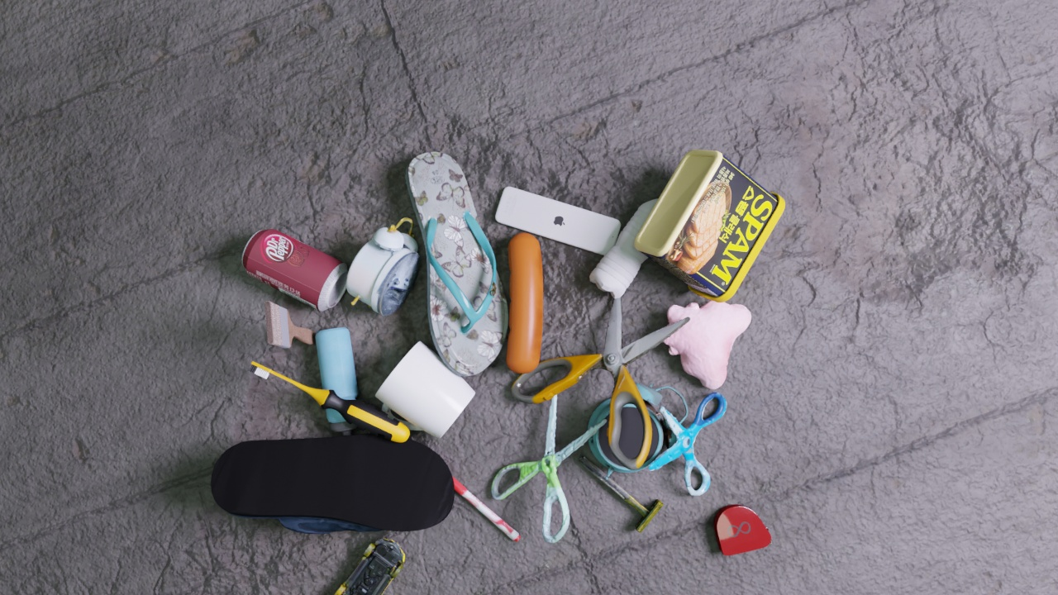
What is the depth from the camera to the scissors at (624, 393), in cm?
84.0
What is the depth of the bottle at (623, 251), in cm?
87.3
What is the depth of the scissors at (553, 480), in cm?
85.4
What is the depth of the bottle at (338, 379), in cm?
89.8
